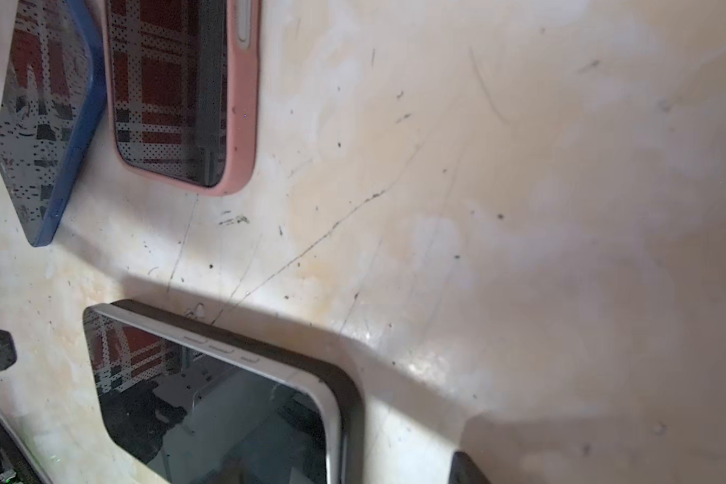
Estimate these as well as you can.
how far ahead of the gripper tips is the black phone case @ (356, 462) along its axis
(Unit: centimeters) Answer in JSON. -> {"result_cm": 1.5}
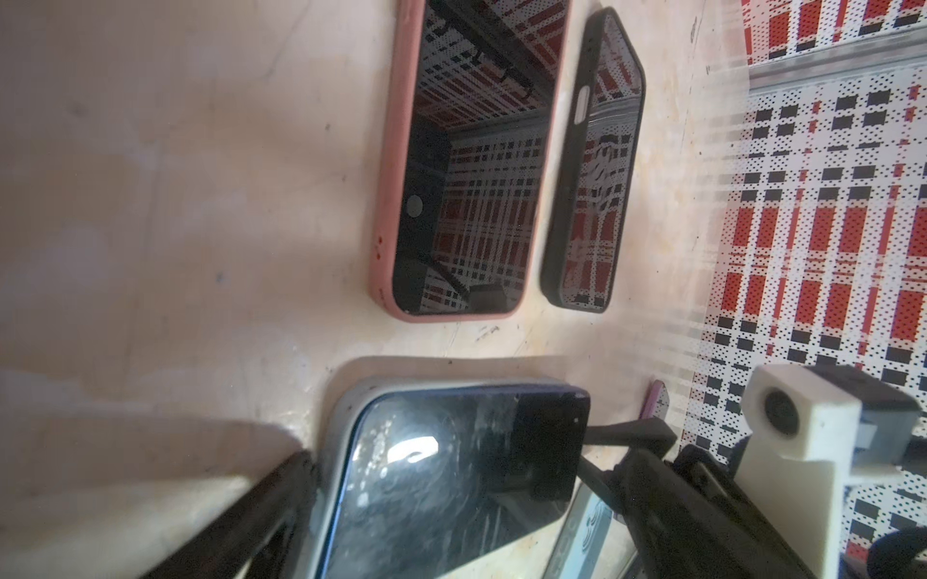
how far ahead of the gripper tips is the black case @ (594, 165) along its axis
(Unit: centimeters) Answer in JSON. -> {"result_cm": 12.2}
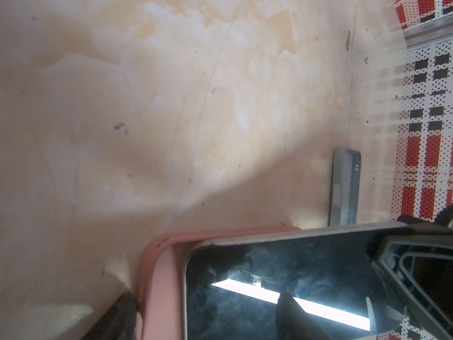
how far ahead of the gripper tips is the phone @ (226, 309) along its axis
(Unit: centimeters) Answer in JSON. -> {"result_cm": 1.3}
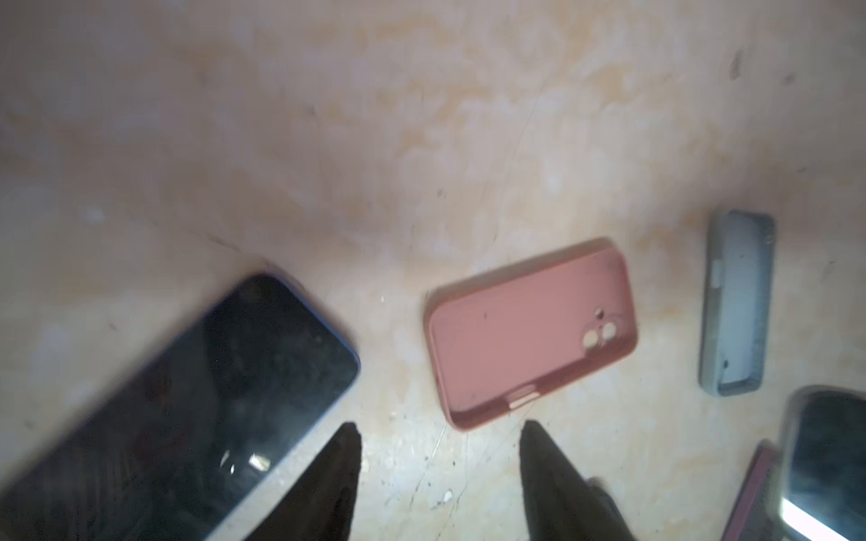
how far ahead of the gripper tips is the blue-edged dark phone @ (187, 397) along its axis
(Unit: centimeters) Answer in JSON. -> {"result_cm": 3.7}
